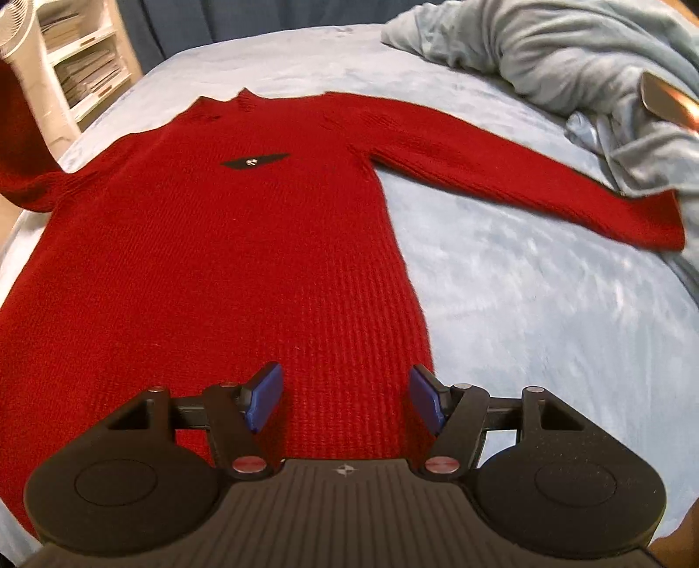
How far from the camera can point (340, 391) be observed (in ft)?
0.608

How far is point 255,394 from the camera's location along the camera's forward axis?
102mm

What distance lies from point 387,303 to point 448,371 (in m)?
0.062

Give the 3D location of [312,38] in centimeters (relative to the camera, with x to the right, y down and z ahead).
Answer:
(-11.4, -80.4, 79.5)

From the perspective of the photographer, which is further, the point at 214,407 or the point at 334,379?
the point at 334,379

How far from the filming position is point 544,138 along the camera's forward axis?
1.281 ft

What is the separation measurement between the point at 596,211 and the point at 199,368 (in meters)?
0.404

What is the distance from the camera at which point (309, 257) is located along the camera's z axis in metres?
0.241

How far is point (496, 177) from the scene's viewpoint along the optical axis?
0.307 meters

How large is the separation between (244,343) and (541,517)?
0.190 m

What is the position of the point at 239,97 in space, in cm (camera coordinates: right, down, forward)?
(-17.5, -31.4, 43.4)

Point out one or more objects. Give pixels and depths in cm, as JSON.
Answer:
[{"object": "red sweater", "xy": [210, 245], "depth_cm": 24.7}, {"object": "rumpled blanket", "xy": [568, 57], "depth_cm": 32.5}, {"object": "pale blue bed", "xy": [524, 297], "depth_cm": 23.6}]

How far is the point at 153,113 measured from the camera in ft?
1.744

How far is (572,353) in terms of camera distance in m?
0.205

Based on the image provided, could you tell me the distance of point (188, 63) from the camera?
30.50 inches

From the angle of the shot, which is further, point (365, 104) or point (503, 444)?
point (365, 104)

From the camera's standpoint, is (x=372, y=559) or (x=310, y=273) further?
(x=310, y=273)

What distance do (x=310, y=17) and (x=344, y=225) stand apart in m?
1.167
